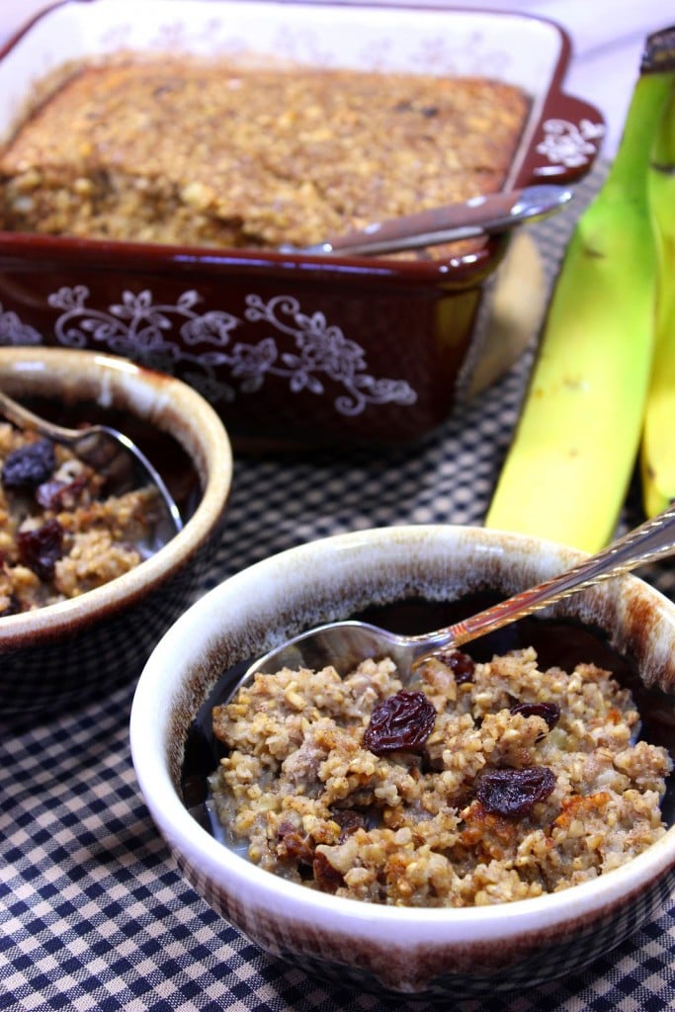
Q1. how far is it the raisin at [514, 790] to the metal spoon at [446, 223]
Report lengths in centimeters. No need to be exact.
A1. That's roughly 21 centimeters.

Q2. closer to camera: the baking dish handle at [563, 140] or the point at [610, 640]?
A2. The nearer one is the point at [610, 640].

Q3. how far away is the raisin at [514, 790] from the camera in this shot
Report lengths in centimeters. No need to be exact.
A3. It's 44 centimeters away.

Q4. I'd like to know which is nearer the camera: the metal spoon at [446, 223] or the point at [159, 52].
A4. The metal spoon at [446, 223], by the look of it.

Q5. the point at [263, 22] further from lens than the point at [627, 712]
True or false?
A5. True

